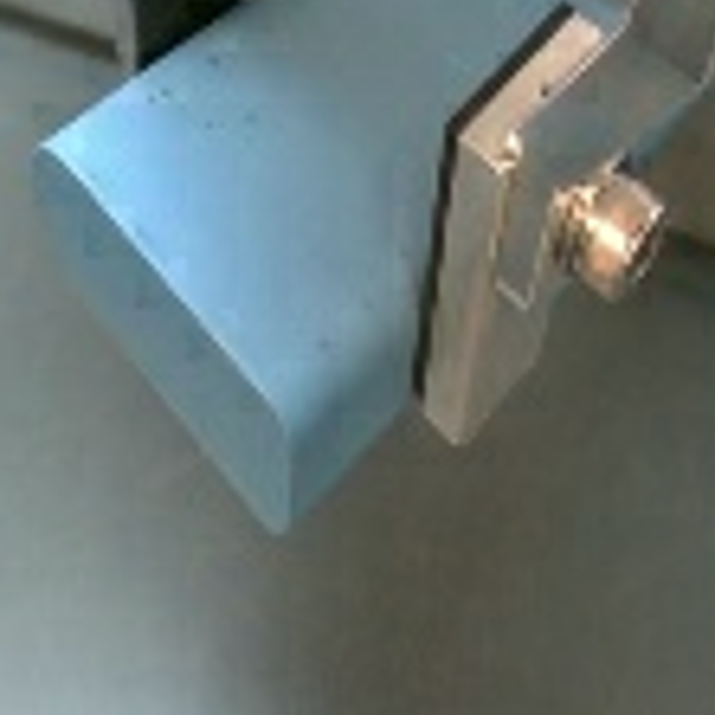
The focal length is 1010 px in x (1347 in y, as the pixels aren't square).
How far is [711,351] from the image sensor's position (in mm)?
265

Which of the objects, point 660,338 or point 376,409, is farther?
point 660,338

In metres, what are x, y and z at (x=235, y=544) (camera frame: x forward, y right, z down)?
(0.233, -0.029, 0.033)

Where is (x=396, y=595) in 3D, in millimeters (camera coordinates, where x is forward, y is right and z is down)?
(228, 8, 41)

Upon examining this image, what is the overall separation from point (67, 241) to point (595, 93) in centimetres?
7.2

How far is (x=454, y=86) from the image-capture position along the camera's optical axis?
0.471ft

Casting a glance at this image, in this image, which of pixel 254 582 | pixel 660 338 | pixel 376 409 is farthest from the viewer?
pixel 660 338

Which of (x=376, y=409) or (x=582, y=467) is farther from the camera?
(x=582, y=467)

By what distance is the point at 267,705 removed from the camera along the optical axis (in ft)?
0.702

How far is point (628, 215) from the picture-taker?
11.0 cm

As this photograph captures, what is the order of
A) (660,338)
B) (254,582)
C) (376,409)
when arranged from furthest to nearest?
1. (660,338)
2. (254,582)
3. (376,409)

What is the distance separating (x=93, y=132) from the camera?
0.133m

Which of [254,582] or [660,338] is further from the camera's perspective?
[660,338]

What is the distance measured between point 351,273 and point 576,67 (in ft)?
0.108

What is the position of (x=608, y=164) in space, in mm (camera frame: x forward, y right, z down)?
(113, 27, -16)

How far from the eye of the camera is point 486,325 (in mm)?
119

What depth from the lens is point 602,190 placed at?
11.2 centimetres

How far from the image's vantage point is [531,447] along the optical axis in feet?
0.816

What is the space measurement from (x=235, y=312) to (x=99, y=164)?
26 mm

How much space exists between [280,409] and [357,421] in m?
0.014

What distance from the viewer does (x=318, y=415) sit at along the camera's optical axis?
0.119 metres

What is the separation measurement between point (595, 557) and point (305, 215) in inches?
5.13

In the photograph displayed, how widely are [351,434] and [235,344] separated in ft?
0.058
